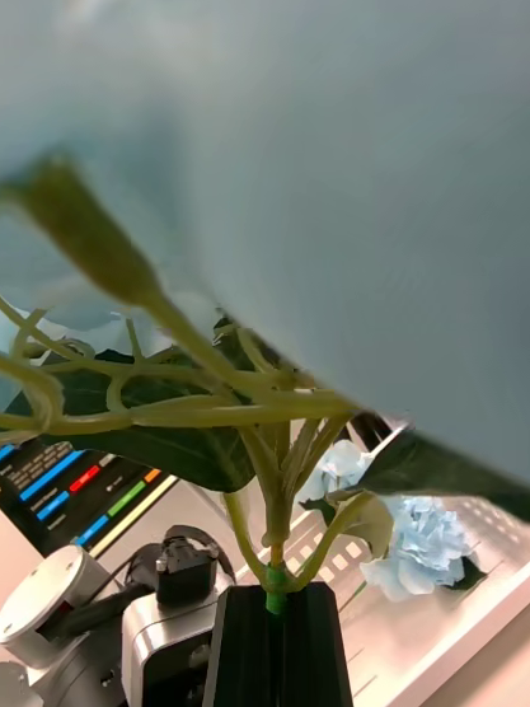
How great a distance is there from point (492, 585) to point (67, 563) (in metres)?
0.41

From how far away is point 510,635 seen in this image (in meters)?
0.46

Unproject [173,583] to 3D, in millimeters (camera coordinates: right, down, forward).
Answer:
(-31, 77, 168)

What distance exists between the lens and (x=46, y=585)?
33.9 cm

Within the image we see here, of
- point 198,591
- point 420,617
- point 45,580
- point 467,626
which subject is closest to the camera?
point 198,591

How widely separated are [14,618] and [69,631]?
0.05 metres

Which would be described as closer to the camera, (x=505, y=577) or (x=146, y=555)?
(x=146, y=555)

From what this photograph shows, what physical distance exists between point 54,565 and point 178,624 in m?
0.24

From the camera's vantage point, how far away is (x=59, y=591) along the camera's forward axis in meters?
0.32

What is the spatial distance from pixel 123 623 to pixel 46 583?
0.693 feet

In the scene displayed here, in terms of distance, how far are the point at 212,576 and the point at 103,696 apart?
0.396ft

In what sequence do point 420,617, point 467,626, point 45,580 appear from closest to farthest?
point 45,580 → point 467,626 → point 420,617

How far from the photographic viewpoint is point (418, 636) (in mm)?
519

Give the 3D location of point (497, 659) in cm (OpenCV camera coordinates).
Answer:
(21.0, 27.6, 44.6)

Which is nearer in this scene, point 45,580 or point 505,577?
point 45,580

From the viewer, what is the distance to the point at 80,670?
0.27 metres

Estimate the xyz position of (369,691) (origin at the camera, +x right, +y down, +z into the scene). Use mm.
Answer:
(107, 345, 507)

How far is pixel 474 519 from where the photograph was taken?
23.63 inches

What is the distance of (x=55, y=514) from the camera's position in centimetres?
164.9

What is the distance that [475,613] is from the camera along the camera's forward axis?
49.2 cm

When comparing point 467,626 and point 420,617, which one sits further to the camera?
point 420,617

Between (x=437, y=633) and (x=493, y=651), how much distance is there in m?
0.06

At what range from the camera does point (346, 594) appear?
25.98 inches
